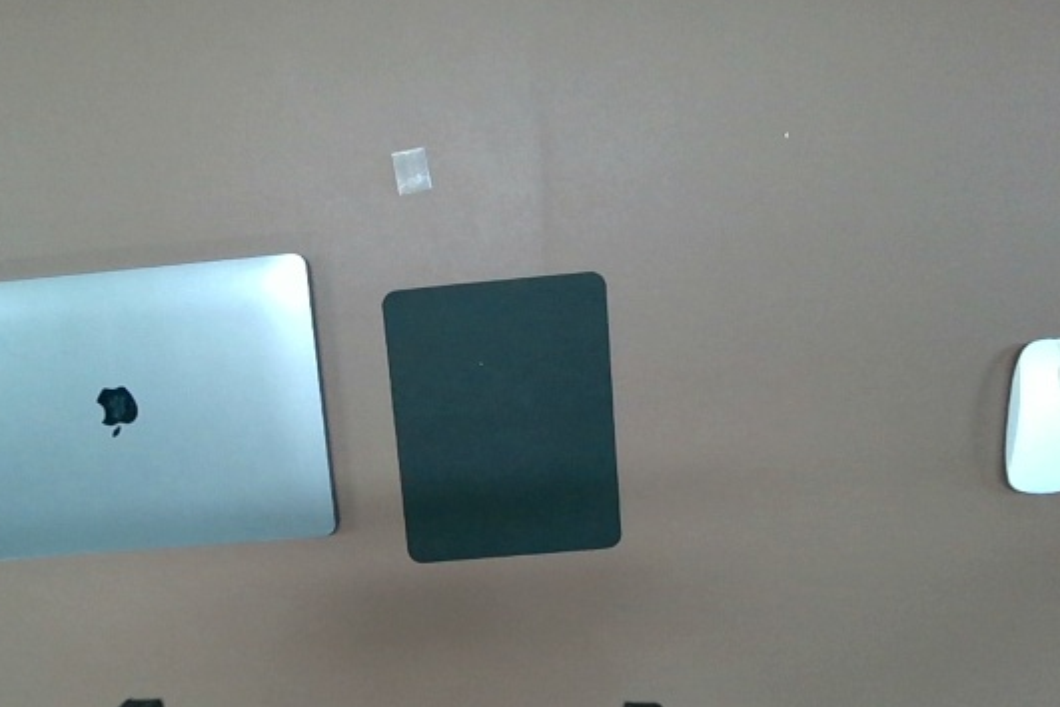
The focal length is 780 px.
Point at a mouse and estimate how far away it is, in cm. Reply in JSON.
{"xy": [1043, 394], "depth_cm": 55.5}
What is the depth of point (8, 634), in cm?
62.6
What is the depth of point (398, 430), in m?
0.58
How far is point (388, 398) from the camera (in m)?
0.58
